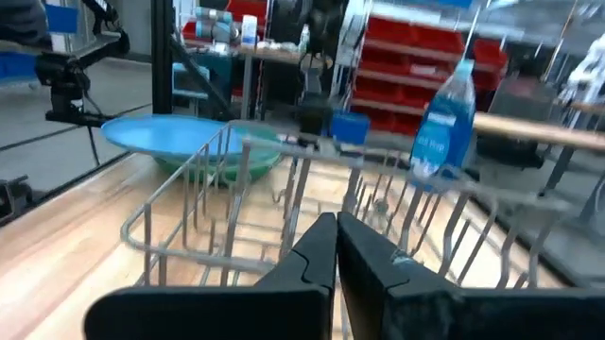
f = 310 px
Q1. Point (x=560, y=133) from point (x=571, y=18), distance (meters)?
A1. 2.83 m

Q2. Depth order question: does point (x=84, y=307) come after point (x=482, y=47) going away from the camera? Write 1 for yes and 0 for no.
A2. 0

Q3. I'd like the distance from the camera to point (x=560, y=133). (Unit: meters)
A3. 2.22 m

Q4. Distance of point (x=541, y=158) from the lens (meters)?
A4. 2.54 m

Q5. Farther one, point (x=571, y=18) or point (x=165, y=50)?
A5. Point (x=571, y=18)

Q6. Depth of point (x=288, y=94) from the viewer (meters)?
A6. 3.25 m

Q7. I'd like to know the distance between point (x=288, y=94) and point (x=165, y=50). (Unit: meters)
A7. 2.62 m

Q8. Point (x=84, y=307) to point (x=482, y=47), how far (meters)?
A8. 4.67 m

